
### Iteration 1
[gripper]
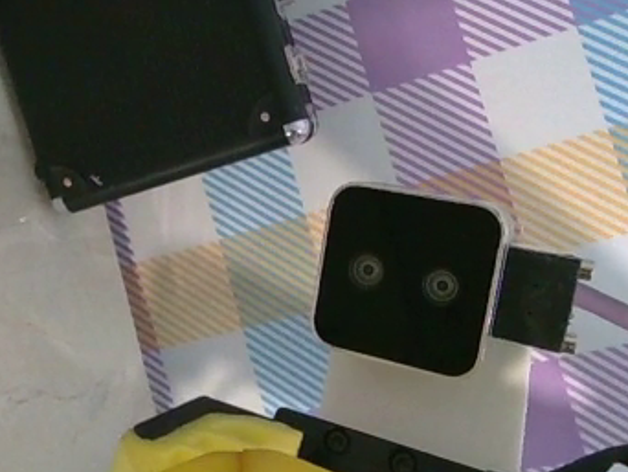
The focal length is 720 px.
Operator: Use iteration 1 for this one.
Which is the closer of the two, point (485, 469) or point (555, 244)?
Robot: point (485, 469)

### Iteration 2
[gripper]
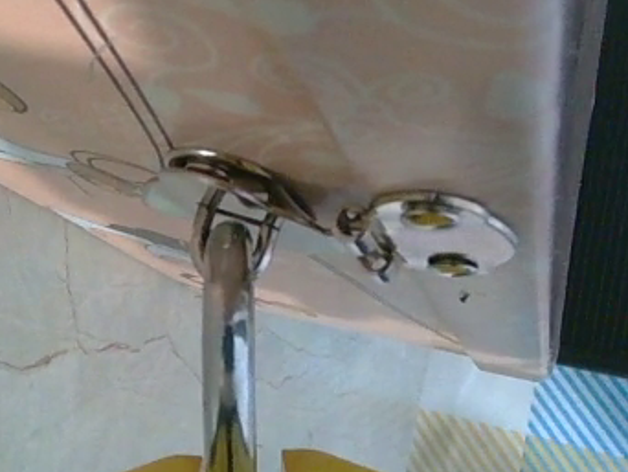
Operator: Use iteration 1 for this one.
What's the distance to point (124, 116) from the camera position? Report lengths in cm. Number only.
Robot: 50.7

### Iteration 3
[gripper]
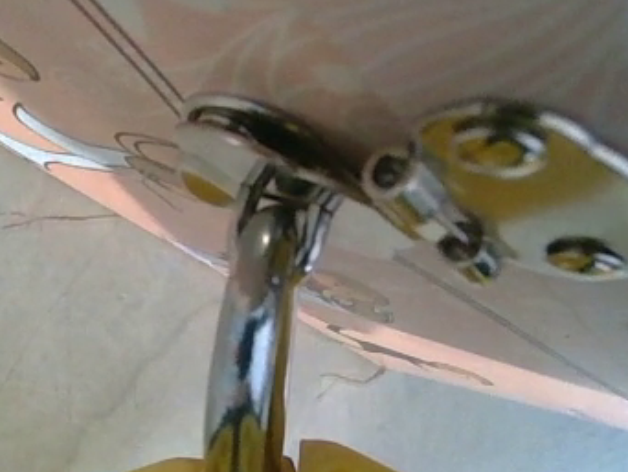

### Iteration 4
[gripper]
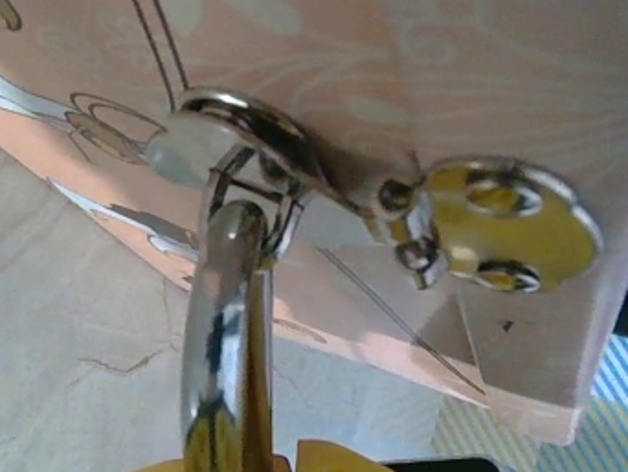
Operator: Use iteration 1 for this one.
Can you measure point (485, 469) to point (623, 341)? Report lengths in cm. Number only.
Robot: 50.2
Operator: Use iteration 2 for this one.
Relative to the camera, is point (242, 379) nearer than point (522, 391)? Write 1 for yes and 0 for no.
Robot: 1
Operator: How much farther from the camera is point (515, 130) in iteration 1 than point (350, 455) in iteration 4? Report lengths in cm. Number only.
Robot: 54.4
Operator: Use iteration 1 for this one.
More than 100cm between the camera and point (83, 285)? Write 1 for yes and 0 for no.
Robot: 0
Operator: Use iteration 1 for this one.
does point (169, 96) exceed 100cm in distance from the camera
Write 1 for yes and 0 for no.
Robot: 0
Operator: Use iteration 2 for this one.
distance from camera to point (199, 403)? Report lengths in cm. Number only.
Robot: 20.0
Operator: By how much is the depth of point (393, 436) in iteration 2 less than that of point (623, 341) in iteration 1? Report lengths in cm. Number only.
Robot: 15.3
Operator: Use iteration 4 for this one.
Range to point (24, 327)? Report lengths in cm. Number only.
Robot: 12.0
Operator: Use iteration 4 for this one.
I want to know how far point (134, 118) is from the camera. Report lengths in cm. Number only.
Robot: 7.1
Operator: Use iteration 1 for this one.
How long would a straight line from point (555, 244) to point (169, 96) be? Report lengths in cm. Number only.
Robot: 34.8
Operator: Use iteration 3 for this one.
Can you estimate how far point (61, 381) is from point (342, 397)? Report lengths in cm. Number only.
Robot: 7.5
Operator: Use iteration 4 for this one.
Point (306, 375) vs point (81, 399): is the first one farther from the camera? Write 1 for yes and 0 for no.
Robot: 1
